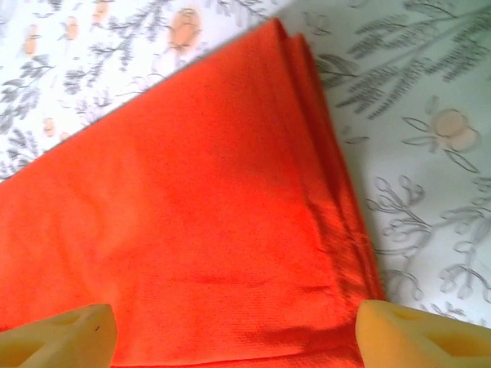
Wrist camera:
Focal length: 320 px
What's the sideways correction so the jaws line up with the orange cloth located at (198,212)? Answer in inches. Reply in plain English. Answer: The lateral shift required before the jaws line up with the orange cloth is 0.7 inches to the left.
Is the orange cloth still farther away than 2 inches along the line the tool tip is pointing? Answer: yep
